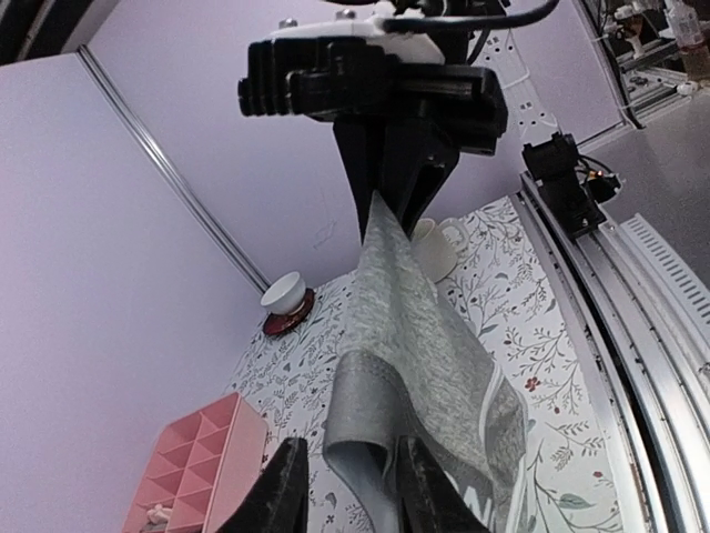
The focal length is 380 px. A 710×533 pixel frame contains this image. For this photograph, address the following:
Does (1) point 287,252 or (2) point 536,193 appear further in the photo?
(1) point 287,252

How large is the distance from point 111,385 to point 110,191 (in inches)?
17.51

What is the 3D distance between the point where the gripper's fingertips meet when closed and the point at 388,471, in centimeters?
1.1

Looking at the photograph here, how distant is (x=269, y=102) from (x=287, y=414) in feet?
1.920

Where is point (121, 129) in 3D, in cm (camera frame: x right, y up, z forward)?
(-61.5, 35.2, 84.2)

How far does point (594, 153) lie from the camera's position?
64.2 centimetres

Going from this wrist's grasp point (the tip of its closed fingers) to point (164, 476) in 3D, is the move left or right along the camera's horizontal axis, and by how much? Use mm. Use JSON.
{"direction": "left", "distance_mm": 328}

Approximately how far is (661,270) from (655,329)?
0.295 feet

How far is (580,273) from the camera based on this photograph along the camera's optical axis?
45.1cm

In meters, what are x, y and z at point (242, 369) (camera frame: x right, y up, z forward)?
(-0.257, -0.253, 0.841)

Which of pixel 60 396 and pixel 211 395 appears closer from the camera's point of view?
pixel 60 396

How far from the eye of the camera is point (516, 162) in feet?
2.534

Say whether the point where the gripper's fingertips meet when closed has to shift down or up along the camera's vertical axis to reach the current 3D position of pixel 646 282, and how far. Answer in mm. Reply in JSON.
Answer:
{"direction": "up", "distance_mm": 26}

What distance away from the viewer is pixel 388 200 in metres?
0.178

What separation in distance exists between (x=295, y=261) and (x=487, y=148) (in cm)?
86.0

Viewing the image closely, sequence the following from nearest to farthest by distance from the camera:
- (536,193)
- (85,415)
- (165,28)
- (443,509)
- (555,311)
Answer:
(443,509)
(555,311)
(85,415)
(536,193)
(165,28)

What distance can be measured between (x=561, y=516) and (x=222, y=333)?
81.7 centimetres

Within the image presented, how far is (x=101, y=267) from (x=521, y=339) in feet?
2.539

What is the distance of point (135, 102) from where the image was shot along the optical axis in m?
0.844

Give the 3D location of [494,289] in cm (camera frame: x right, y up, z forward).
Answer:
(21.5, -4.2, 54.3)

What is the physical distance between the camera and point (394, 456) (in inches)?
3.46

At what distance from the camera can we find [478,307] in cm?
53.4

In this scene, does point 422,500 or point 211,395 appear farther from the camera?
point 211,395

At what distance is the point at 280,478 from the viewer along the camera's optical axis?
0.071 m

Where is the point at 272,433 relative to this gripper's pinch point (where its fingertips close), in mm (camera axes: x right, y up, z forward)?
(-132, -234, 483)

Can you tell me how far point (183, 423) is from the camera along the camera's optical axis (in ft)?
2.036

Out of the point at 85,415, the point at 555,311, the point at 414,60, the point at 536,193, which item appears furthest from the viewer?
the point at 536,193
